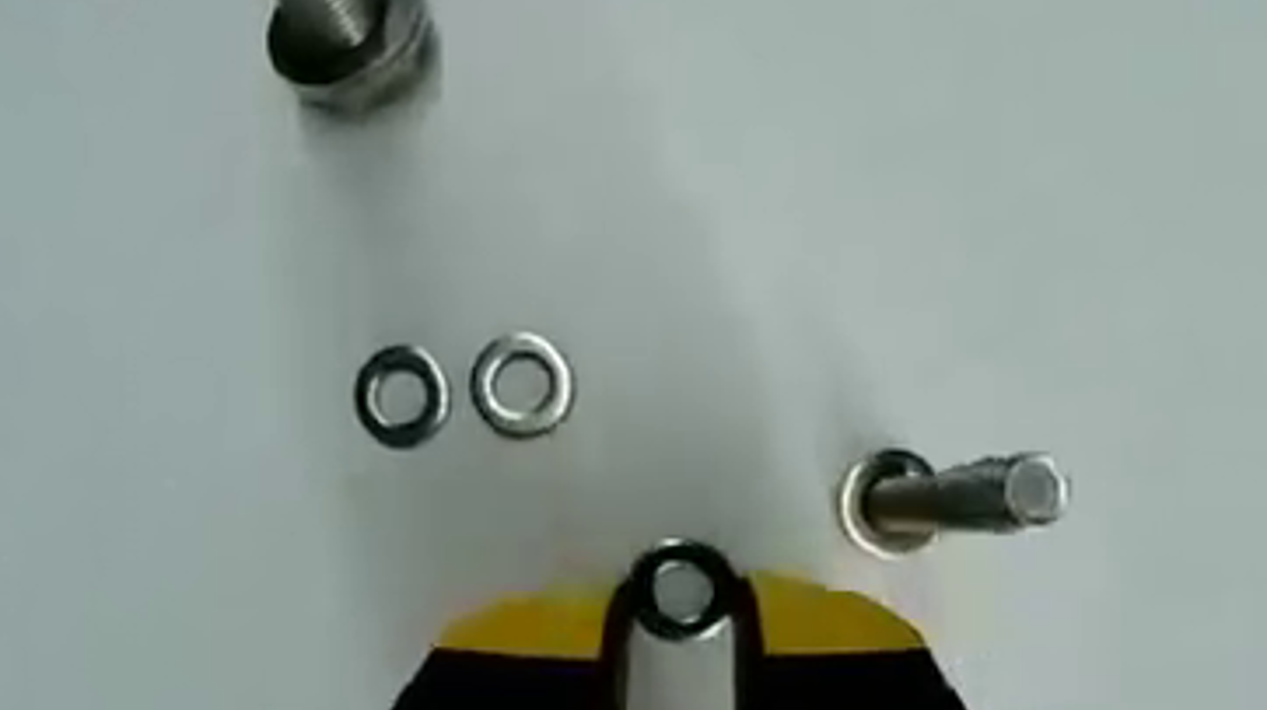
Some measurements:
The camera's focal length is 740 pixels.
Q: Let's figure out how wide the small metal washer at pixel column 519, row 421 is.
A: About 1.9 cm.
